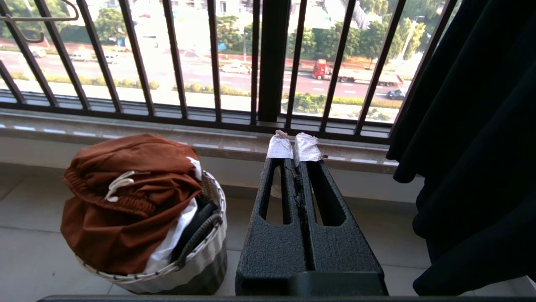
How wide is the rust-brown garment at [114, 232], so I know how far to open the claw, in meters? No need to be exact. 0.26 meters
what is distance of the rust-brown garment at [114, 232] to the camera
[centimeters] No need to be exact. 54 centimeters
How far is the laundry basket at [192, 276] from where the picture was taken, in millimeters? 687 millimeters
